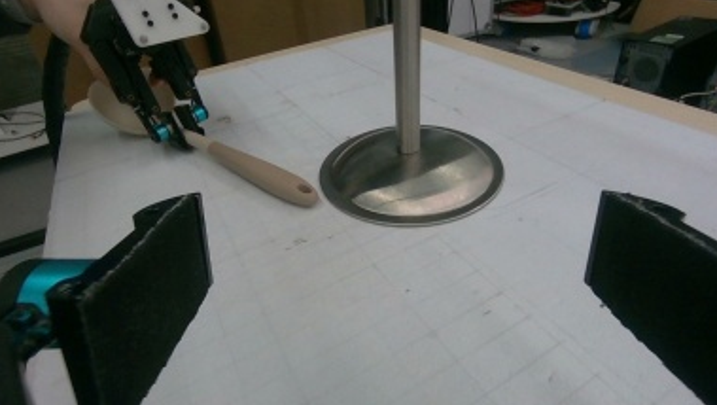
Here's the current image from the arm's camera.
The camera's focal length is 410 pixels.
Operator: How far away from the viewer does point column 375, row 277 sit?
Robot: 24.9 cm, roughly.
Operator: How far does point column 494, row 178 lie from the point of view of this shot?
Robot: Its depth is about 31.5 cm.
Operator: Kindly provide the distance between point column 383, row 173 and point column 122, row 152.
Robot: Roughly 28.1 cm.
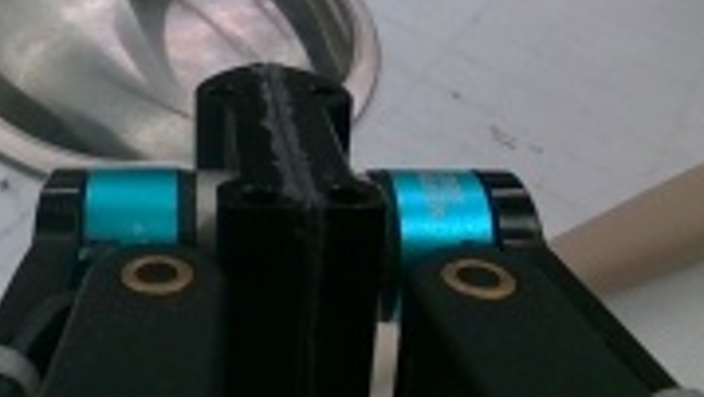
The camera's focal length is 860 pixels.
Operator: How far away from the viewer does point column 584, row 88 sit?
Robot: 29.5 cm, roughly.
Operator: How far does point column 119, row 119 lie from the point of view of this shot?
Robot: Its depth is about 23.6 cm.
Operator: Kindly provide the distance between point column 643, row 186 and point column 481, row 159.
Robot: Roughly 4.7 cm.
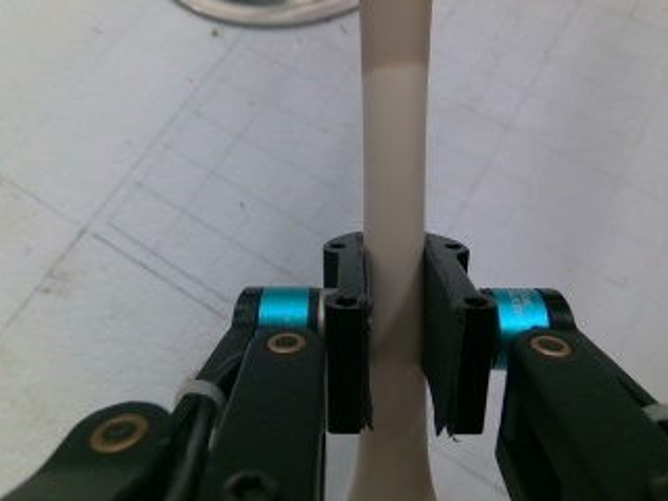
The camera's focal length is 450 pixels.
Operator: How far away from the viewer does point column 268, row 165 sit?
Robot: 18.6 cm, roughly.
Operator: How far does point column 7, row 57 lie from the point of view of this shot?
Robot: Its depth is about 21.4 cm.
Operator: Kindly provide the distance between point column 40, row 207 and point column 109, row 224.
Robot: Roughly 3.1 cm.
